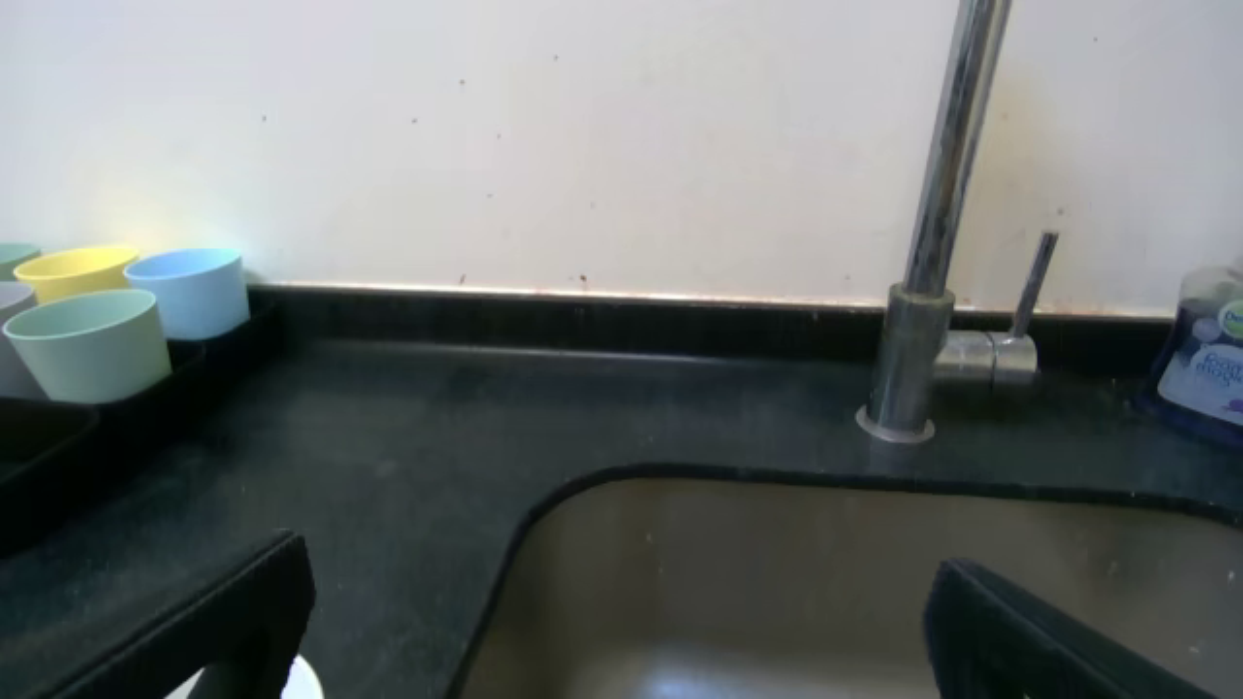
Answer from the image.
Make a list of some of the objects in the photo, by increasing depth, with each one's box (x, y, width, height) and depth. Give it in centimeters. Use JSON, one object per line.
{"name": "black tray", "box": [0, 301, 284, 254], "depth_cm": 33.8}
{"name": "metal faucet", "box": [857, 0, 200, 443], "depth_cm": 37.1}
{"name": "light green cup", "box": [4, 289, 167, 115], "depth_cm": 37.5}
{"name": "kitchen sink", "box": [458, 478, 785, 221], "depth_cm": 38.0}
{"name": "purple soap bottle", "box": [1138, 266, 105, 183], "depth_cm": 39.3}
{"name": "yellow cup", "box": [14, 247, 126, 56], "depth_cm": 45.2}
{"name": "light blue cup", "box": [124, 249, 125, 91], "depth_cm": 45.8}

